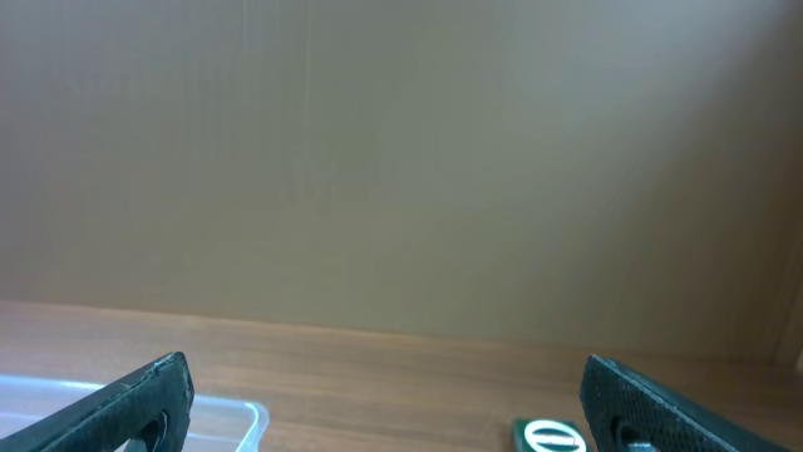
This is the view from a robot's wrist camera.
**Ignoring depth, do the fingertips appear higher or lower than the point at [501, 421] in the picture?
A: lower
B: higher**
B

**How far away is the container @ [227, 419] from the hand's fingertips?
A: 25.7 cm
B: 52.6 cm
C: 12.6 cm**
A

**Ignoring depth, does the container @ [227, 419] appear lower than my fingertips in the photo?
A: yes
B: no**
A

